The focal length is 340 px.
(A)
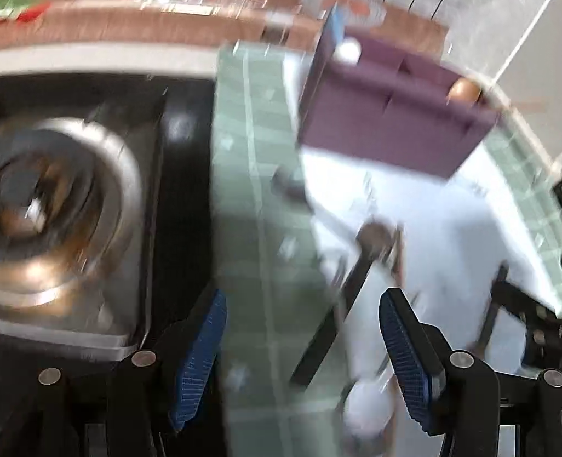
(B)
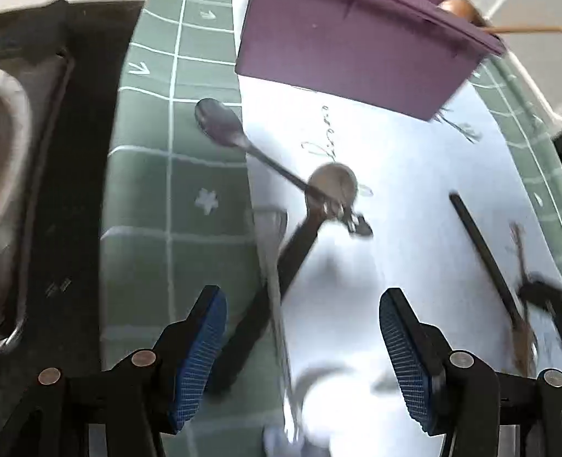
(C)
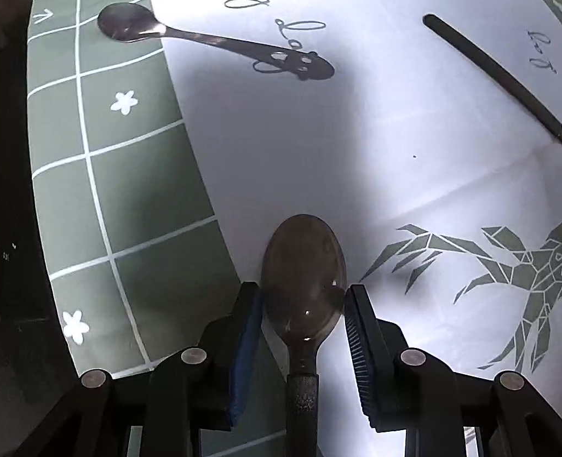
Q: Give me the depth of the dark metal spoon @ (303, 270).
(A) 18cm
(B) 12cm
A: B
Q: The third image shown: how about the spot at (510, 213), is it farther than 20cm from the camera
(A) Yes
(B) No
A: B
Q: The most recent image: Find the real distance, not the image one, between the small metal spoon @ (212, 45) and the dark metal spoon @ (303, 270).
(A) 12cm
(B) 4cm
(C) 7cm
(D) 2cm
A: A
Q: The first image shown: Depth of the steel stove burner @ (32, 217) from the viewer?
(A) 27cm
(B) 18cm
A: B
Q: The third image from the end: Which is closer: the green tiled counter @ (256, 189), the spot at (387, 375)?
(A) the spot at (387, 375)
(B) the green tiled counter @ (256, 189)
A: A
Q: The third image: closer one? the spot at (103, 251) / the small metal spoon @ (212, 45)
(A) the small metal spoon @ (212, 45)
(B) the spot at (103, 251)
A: B
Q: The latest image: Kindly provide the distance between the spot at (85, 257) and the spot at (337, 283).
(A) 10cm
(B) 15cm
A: A
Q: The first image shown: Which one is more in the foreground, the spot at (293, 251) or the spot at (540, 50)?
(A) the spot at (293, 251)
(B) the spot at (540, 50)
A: A
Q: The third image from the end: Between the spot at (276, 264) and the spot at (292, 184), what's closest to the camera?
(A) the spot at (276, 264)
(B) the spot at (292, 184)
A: A
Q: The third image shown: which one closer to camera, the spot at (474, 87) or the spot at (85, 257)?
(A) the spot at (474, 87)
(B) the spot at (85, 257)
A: B
